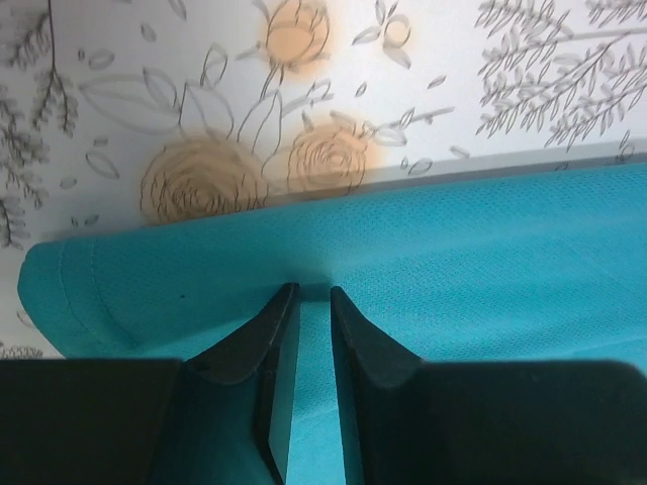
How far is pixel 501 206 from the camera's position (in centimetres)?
14.0

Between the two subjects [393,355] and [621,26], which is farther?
[621,26]

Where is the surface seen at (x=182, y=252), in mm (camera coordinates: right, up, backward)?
(-42, -2, -126)

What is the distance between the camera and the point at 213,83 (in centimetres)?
11.1

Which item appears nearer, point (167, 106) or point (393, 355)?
point (393, 355)

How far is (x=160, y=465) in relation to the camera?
0.100ft

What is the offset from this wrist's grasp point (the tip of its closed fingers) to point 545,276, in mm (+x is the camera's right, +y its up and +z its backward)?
(92, 6, -6)

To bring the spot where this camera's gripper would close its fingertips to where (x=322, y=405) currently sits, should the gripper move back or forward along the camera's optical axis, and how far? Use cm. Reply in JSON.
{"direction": "forward", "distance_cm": 2.0}

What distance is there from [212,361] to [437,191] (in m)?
0.096

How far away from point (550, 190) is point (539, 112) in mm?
28

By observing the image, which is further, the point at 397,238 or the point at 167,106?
the point at 397,238

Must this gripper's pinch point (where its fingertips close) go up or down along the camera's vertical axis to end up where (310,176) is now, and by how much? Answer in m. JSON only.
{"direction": "up", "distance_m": 0.041}

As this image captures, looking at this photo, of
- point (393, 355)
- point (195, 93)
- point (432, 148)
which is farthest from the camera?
point (432, 148)

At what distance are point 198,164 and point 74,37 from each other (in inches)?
1.71

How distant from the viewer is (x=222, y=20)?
104 mm

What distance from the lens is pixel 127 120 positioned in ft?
0.363

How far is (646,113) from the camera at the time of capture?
0.148 m

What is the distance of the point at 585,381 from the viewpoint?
3.2cm

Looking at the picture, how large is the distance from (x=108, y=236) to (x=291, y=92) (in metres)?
0.071

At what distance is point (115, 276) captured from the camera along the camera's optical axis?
121mm

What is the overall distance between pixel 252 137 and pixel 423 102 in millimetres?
56

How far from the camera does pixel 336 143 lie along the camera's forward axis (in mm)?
127

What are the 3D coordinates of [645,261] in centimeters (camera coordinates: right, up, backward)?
(13.3, -0.6, -15.8)

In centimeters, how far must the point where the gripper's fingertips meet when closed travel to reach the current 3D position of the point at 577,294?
11.0

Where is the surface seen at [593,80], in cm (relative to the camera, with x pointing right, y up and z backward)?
(9.7, 5.8, -13.6)

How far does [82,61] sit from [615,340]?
22.6 centimetres

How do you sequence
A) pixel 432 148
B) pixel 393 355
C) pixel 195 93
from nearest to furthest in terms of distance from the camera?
pixel 393 355
pixel 195 93
pixel 432 148
